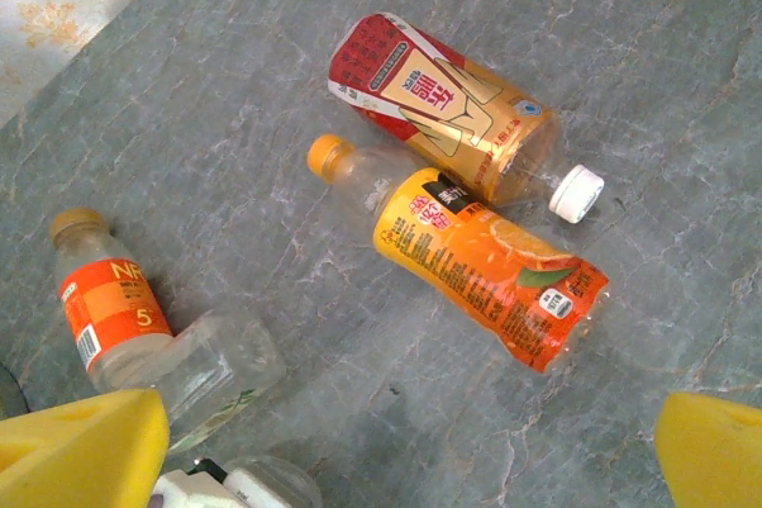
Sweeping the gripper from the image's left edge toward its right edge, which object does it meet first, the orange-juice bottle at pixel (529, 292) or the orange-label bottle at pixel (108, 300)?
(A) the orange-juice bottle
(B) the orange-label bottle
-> (B)
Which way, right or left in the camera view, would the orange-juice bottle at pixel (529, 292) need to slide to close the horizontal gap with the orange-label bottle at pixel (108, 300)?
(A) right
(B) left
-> (B)
